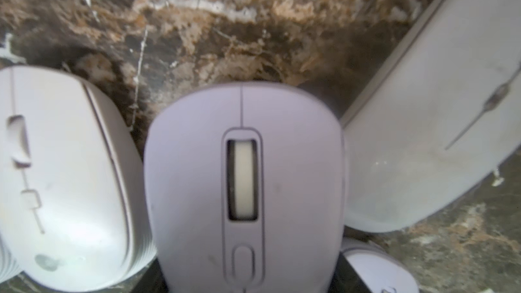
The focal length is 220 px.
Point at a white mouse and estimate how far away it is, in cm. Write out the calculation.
Location: (52, 176)
Edges: (15, 66), (107, 286)
Apparent span = sqrt((107 - 15)^2 + (286 - 66)^2) = 238 px
Physical span ≈ 8.6 cm
Distance = focal length * physical span / apparent span = 220 * 8.6 / 238 = 7.9 cm
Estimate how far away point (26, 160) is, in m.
0.076
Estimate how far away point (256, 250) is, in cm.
5.7
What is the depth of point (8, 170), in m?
0.077
